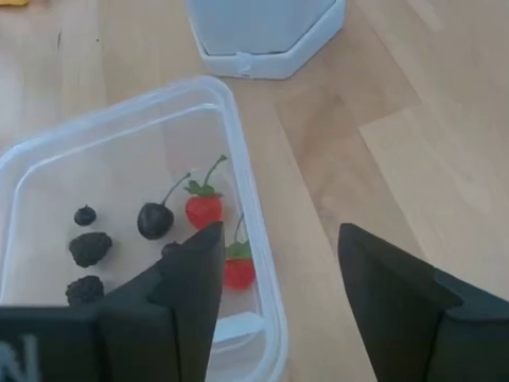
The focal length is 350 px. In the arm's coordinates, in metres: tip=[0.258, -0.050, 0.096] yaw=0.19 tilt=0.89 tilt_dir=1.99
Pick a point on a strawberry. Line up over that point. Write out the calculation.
Strawberry: pixel (204, 203)
Going straight down, the gripper lands at: (317, 307)
Gap right in the picture ≈ -0.066 m
Gap up in the picture ≈ 0.066 m
Picture right, in the arm's axes = (cos(yaw), sin(yaw)) = (cos(0.19), sin(0.19)) = (0.982, 0.189)
Picture up, in the arm's axes = (-sin(yaw), cos(yaw)) = (-0.189, 0.982)
Move = gap right · picture right + gap up · picture up = -0.066 · (0.982, 0.189) + 0.066 · (-0.189, 0.982) = (-0.077, 0.052) m
Target = tip + move = (0.258, -0.050) + (-0.077, 0.052) = (0.181, 0.002) m
Distance to move = √((-0.077)² + 0.052²) = 0.093 m
Already lined up (within 0.02 m)? 0.093 ≥ 0.02, so no
